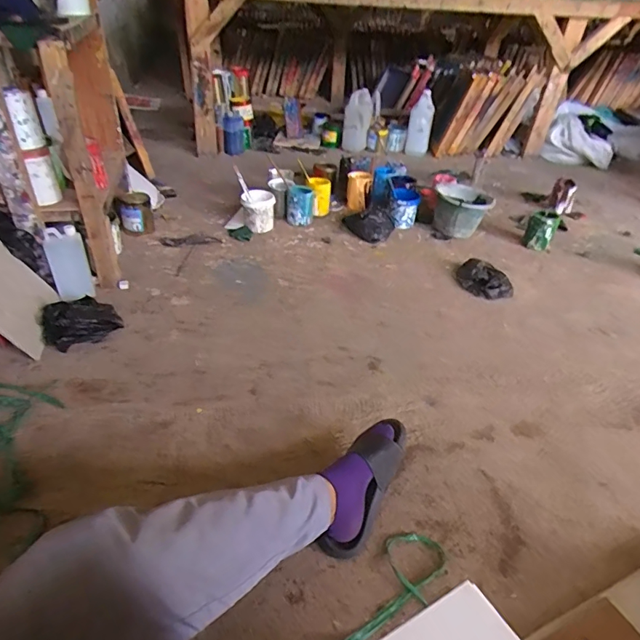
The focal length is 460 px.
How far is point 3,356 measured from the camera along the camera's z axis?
3.560 feet

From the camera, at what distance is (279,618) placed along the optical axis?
2.372 ft

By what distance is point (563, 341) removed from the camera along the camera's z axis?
128.0 centimetres

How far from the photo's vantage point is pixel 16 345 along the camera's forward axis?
1083 mm

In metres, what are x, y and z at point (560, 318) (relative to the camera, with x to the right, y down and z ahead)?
(0.722, -0.005, 1.370)

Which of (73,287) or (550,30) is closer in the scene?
(73,287)

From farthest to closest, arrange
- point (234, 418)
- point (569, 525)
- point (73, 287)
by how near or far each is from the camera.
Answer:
point (73, 287) > point (234, 418) > point (569, 525)

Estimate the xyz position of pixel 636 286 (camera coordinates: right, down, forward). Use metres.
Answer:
(1.046, -0.112, 1.508)

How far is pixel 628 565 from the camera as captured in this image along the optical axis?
80.5cm

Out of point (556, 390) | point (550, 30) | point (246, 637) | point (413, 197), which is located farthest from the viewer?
point (550, 30)

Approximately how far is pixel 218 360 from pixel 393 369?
0.451 meters

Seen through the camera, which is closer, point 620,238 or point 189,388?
point 189,388

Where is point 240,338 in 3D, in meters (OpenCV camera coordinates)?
(-0.217, 0.051, 1.242)

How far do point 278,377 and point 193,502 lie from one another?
51.0 centimetres

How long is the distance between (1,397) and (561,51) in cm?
251.9

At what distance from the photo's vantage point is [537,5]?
74.66 inches

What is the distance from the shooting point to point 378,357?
3.945 feet

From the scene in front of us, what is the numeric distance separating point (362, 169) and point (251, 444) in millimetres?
1292

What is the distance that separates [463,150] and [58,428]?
2.216 metres

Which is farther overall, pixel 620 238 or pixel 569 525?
pixel 620 238

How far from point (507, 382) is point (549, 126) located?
1761 millimetres

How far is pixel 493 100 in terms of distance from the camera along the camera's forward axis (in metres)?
2.258

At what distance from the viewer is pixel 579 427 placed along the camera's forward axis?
104.8 centimetres
